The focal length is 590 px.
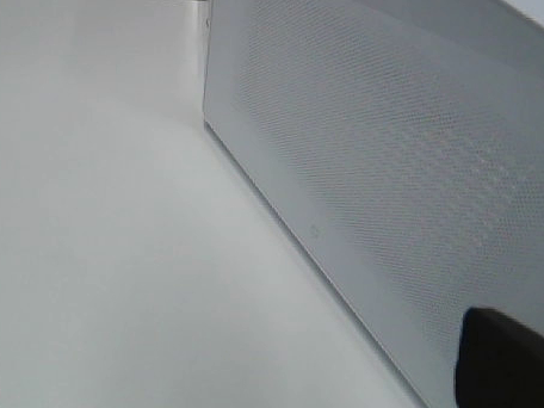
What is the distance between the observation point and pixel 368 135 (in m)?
0.342

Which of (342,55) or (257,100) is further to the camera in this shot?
(257,100)

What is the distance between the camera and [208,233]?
450 mm

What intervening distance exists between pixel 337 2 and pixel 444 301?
6.87 inches

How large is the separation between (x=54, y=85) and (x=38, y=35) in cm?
8.6

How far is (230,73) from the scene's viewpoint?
45.5 cm

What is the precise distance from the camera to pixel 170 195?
0.471m

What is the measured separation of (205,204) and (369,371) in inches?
6.96

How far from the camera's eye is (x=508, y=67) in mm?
252

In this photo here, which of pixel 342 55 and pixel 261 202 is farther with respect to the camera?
pixel 261 202

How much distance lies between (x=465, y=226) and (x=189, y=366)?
19.0 cm

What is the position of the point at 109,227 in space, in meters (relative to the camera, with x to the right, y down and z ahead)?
(-0.124, 0.018, 0.440)

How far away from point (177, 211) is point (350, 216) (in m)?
0.146

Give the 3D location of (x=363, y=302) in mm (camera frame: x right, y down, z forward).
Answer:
(62, 67, 408)

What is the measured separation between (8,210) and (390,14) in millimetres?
310

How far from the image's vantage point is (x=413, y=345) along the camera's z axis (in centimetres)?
37.8

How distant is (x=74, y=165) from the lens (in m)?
0.478

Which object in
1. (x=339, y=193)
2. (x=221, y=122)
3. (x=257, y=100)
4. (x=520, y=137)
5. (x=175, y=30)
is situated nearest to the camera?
(x=520, y=137)

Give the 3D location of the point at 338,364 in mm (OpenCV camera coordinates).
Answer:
(43, 105, 392)

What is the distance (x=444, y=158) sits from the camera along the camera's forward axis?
299mm

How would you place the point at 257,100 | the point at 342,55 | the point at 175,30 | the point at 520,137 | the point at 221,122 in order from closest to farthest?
the point at 520,137, the point at 342,55, the point at 257,100, the point at 221,122, the point at 175,30

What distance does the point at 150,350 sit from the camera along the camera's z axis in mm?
378

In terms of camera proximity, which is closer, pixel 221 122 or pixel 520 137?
pixel 520 137
